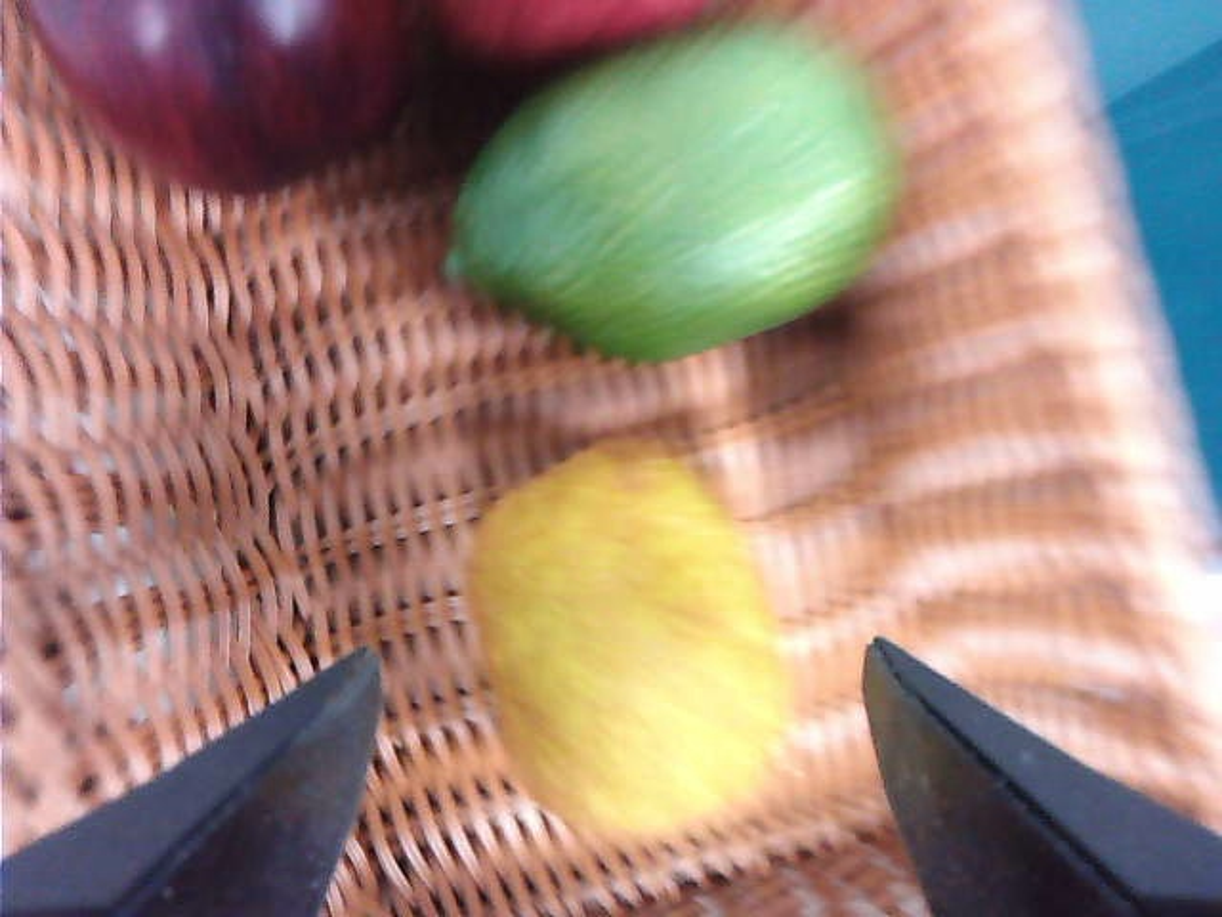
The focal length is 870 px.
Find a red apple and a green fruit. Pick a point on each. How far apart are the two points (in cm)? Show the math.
Red apple: pixel (235, 94), depth ≈ 14.5 cm
Green fruit: pixel (694, 190), depth ≈ 14.8 cm
Gap in the image plane ≈ 7.8 cm
Depth gap = 14.8 − 14.5 = 0.3 cm
Total distance = √(gap in the image plane² + depth gap²) = √(7.8² + 0.3²) = 7.8 cm
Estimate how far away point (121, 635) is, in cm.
14.9
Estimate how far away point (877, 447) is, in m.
0.19
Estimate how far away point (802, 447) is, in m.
0.20
